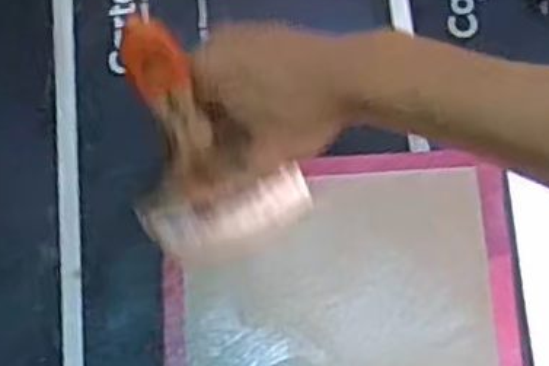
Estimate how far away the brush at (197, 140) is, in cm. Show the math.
Edge pixels: (124, 23), (306, 213)
Physical span across the line of sight ≈ 14.5 cm
Apparent span = √((306 - 124)² + (213 - 23)²) = 263 px
Focal length ≈ 900 px
Depth = focal length · physical span / apparent span = 900 · 14.5 / 263 = 49.6 cm
